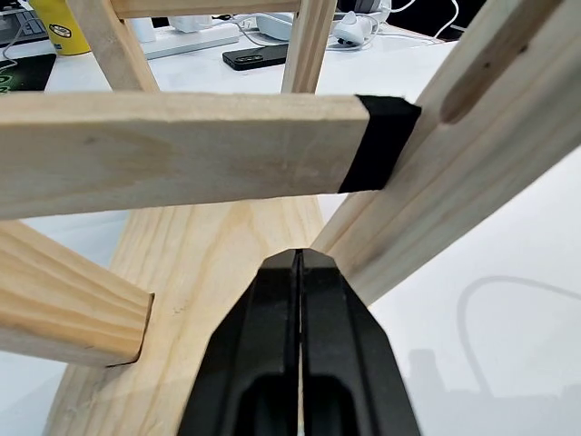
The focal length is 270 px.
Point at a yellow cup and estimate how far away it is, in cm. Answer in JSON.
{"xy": [55, 27], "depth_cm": 48.6}
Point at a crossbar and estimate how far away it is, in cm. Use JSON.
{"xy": [182, 149], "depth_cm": 5.8}
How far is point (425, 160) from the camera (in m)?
0.07
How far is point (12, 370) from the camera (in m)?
0.14
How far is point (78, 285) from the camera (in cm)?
11.5
